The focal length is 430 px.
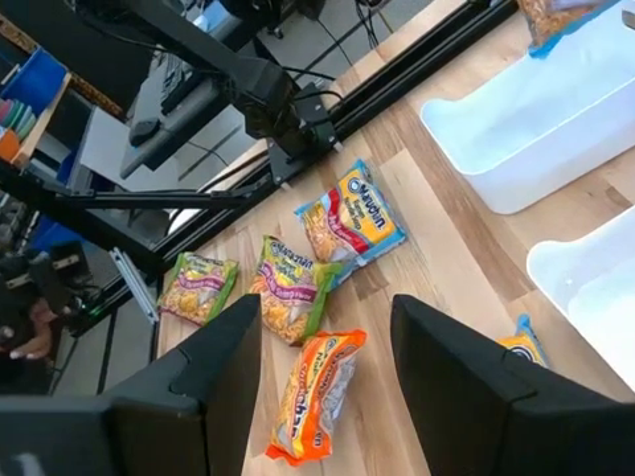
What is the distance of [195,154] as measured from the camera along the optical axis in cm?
288.0

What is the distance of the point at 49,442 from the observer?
0.03 metres

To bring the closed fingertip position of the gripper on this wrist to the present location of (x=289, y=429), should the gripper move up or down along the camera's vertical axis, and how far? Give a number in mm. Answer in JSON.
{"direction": "down", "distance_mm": 162}

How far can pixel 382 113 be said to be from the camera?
66.6 centimetres

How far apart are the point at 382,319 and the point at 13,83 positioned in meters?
2.62

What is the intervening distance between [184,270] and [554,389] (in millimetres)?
675

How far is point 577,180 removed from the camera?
0.42m

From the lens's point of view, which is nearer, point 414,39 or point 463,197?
point 463,197

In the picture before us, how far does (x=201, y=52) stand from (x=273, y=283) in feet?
1.08

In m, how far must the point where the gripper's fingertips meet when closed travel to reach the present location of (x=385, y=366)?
0.35

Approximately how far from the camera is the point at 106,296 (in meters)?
0.86

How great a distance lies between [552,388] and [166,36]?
0.62 m

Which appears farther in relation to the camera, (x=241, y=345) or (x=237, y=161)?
(x=237, y=161)

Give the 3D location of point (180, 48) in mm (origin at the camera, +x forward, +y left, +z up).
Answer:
(568, 187, 258)

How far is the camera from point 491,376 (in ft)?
0.22

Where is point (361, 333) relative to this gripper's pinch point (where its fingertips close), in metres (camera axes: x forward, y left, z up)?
(0.284, -0.037, -0.068)

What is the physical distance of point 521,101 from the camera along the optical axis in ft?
1.61

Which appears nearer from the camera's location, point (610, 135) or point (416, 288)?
point (610, 135)

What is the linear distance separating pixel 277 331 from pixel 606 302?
32.5cm

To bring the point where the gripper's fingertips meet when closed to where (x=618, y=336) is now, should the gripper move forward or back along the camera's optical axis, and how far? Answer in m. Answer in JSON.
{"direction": "forward", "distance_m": 0.219}

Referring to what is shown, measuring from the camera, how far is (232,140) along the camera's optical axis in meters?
2.63

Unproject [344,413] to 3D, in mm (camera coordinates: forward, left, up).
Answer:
(429, -26, -176)

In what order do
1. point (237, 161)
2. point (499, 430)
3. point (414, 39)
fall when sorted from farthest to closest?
point (237, 161) → point (414, 39) → point (499, 430)

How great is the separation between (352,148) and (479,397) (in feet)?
2.03

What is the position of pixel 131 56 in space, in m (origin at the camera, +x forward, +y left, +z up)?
(3.591, 1.617, 1.580)

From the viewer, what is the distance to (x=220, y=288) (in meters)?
0.64

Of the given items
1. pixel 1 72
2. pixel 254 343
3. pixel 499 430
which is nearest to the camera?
pixel 499 430
